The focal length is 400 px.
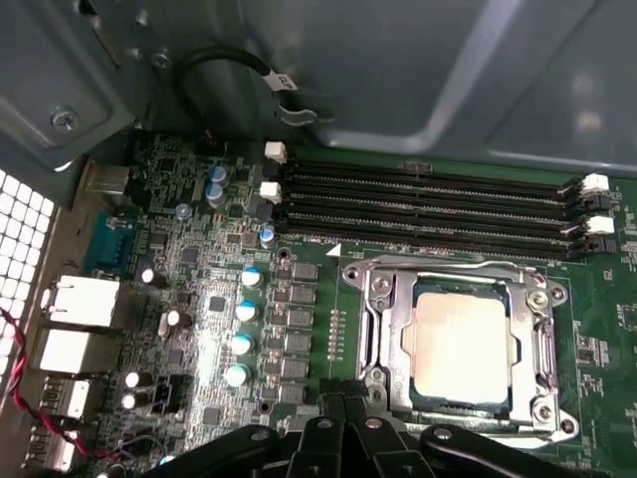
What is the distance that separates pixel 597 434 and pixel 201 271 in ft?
0.600

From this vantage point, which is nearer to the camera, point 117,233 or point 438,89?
point 438,89

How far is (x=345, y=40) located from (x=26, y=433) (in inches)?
7.13

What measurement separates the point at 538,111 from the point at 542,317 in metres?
0.087

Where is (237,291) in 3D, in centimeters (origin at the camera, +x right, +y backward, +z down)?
(-3.6, -17.5, 2.1)

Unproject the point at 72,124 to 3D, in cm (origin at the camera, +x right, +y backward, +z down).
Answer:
(-7.9, -12.5, -3.8)

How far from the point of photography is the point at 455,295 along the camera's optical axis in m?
0.169

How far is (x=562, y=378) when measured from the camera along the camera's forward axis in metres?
0.169

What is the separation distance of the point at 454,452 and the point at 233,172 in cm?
14.9

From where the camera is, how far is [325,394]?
145mm

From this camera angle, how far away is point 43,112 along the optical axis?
0.117 metres

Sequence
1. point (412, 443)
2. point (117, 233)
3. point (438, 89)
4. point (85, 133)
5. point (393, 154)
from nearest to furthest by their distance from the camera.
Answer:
point (412, 443) < point (85, 133) < point (438, 89) < point (117, 233) < point (393, 154)

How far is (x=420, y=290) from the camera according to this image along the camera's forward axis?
0.570 ft

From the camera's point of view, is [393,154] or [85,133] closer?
[85,133]

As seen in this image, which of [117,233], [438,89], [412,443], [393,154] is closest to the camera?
[412,443]

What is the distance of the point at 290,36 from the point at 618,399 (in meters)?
0.199

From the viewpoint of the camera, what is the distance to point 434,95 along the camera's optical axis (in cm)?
16.0

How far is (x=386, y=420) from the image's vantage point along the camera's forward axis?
0.383 feet

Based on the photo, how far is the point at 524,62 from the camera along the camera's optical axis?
135 mm

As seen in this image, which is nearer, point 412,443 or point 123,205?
point 412,443

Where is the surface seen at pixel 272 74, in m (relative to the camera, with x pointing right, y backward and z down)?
(-0.018, -0.154, -0.067)

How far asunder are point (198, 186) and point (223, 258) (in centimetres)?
3.8

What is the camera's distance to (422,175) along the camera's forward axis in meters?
0.190
